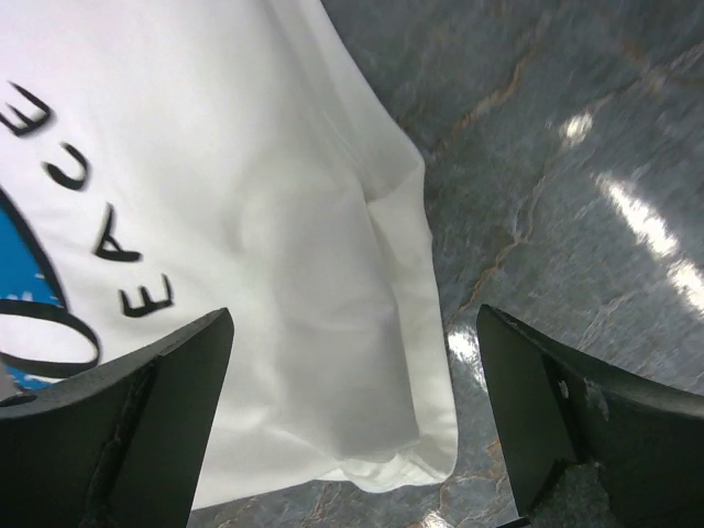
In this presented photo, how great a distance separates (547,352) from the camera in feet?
0.329

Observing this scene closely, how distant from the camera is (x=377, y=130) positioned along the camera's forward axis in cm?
18.2

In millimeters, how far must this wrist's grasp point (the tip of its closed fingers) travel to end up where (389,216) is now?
59

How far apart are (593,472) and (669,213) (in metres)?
0.128

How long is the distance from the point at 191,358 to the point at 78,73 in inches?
5.35

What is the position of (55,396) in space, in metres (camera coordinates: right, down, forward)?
(-0.054, 0.023, 0.076)

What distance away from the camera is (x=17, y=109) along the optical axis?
181mm

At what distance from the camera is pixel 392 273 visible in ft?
0.647

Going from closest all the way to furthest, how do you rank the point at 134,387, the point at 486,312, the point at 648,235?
the point at 134,387
the point at 486,312
the point at 648,235

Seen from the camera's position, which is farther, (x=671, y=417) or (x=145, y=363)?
(x=145, y=363)

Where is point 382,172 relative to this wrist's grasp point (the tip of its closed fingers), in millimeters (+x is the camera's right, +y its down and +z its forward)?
(12, -59, 36)

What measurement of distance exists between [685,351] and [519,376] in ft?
0.362

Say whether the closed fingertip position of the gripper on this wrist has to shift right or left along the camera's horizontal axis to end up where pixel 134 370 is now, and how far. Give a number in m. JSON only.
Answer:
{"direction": "left", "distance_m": 0.046}

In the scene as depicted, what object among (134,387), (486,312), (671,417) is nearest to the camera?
(671,417)

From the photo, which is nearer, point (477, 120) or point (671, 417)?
point (671, 417)

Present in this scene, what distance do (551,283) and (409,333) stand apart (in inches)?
2.60

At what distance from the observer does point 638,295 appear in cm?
17.3

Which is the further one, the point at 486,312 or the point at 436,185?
the point at 436,185

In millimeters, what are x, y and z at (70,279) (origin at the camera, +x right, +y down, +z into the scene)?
(-134, 7, 200)

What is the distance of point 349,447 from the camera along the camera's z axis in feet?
0.559

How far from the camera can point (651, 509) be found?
0.066 meters

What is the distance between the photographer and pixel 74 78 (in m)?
0.173

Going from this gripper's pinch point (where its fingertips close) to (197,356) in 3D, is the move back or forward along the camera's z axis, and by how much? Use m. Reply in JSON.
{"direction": "back", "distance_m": 0.031}

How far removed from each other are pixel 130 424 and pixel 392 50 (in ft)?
0.525

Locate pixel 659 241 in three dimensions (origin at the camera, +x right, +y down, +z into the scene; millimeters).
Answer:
(117, -9, 166)

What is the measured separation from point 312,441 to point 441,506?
9.5 cm

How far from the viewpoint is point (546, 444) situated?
0.096 metres
